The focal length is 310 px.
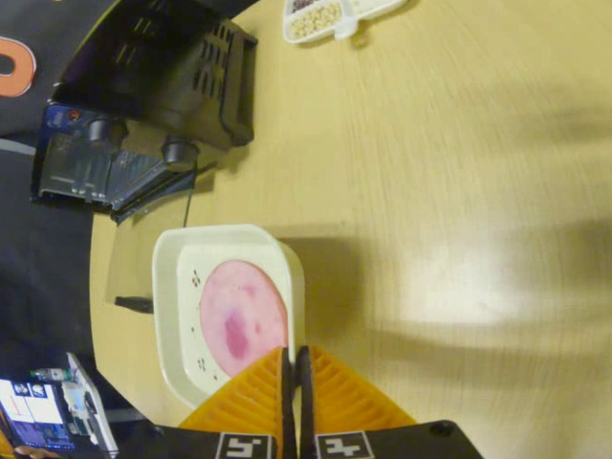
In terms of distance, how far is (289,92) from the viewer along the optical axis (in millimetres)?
279

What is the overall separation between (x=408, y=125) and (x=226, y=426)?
0.709 ft

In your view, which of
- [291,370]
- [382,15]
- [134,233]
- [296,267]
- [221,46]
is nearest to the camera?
[291,370]

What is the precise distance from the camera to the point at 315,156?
245mm

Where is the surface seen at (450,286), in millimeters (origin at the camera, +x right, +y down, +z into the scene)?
(86, 38, 165)

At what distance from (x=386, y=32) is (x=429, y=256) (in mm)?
220

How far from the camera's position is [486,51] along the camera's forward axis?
0.513 feet

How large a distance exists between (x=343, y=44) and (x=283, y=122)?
108mm

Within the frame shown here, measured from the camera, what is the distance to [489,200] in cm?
15.7

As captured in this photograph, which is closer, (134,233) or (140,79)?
(140,79)

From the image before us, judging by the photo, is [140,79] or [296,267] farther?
[140,79]

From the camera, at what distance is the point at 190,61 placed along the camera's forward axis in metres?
0.247

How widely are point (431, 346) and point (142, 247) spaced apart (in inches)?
17.25

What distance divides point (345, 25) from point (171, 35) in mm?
173

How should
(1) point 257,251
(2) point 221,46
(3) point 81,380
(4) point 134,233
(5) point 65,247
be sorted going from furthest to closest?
(5) point 65,247 > (3) point 81,380 > (4) point 134,233 > (2) point 221,46 > (1) point 257,251

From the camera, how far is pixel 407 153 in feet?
0.635

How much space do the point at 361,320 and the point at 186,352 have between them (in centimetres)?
14.3

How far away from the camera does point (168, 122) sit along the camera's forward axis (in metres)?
0.226

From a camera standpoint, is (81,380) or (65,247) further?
(65,247)

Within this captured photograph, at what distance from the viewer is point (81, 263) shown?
3.460ft

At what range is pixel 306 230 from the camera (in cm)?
24.0

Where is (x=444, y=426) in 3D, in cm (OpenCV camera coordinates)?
(4.0, 6.3, 6.3)

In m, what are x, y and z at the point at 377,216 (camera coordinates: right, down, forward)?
(0.048, -0.010, 0.203)
